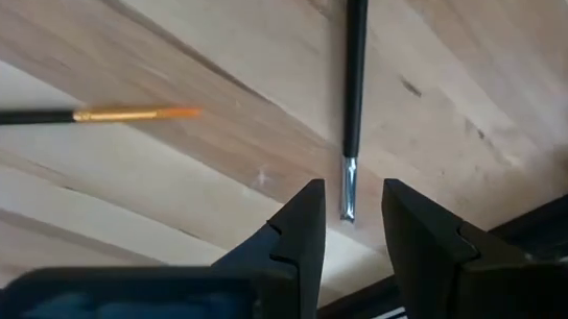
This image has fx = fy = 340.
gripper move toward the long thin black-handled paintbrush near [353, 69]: 0.2 cm left, then 3.6 cm up, then 1.5 cm forward
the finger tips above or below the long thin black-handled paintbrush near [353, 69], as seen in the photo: below
